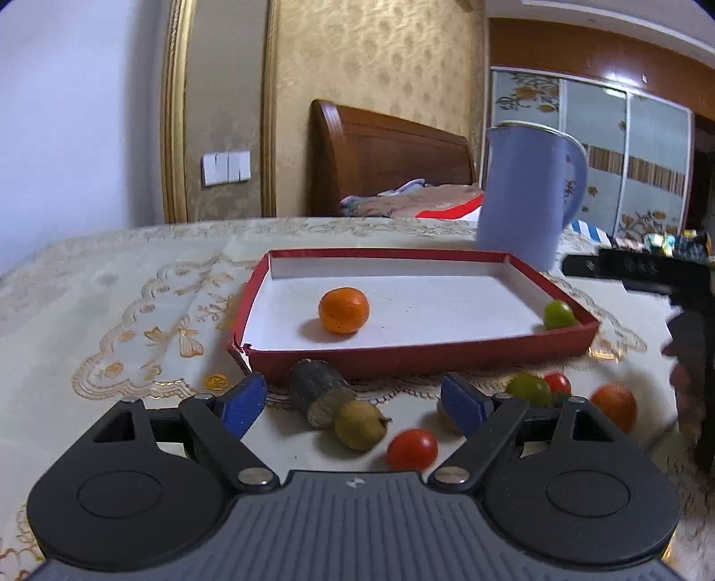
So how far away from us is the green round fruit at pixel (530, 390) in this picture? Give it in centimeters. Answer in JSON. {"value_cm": 19.3}
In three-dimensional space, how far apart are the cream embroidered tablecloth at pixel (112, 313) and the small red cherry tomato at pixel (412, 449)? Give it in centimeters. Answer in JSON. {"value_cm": 32.8}
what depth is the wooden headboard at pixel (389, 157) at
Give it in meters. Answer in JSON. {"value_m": 1.537}
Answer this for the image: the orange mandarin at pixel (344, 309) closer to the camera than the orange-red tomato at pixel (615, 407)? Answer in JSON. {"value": false}
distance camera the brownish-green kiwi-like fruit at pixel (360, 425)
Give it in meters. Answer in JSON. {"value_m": 0.175}
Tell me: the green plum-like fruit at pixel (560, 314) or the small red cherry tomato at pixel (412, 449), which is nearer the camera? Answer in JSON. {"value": "small red cherry tomato"}
